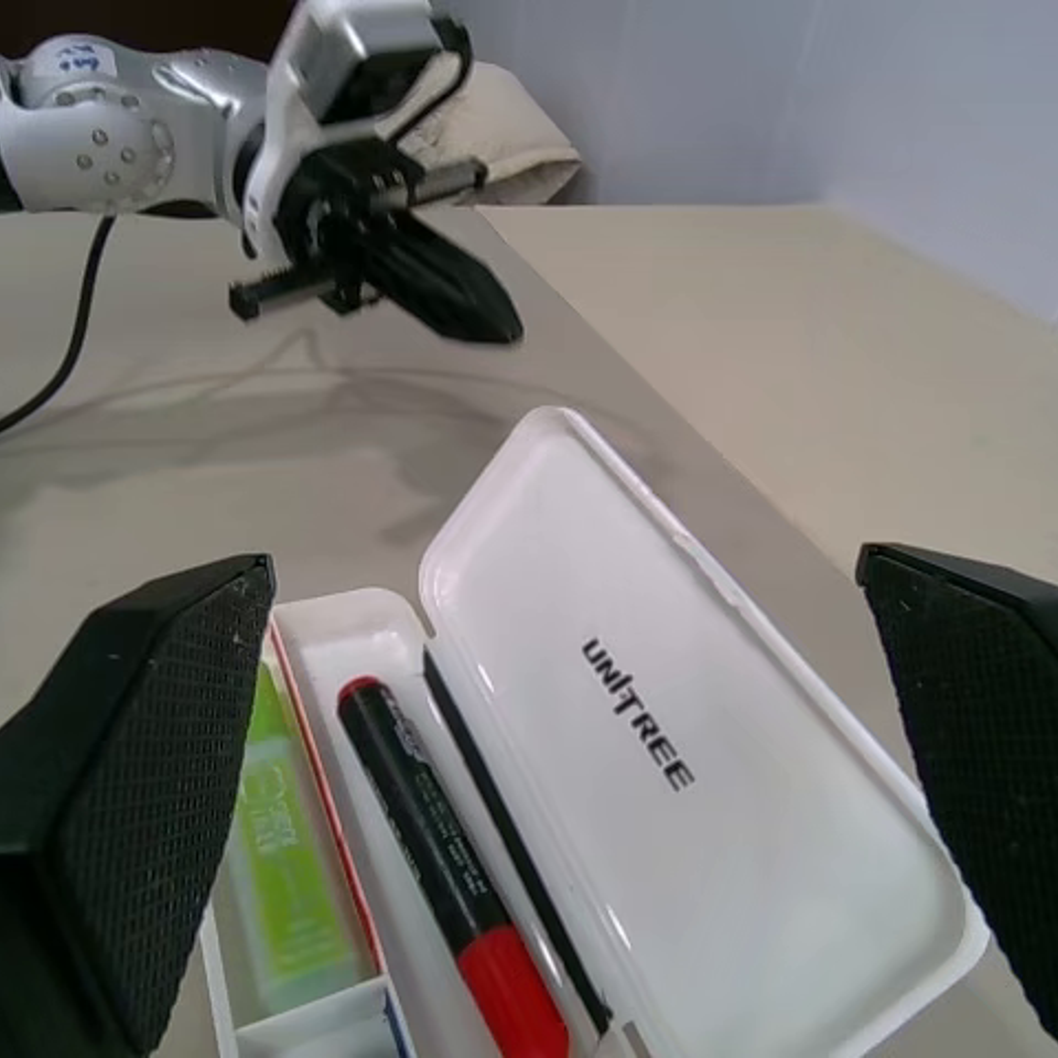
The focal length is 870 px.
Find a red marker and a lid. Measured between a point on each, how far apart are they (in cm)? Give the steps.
Red marker: at (514, 1001), depth ≈ 21.3 cm
Lid: at (759, 893), depth ≈ 18.8 cm
Difference across the image ≈ 6.5 cm
Depth difference = 21.3 − 18.8 = 2.5 cm
Distance = √(difference across the image² + depth difference²) = √(6.5² + 2.5²) = 7.0 cm
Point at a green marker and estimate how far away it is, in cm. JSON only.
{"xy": [294, 902], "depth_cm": 22.1}
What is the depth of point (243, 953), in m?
0.21
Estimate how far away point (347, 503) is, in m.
0.39
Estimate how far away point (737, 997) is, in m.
0.19
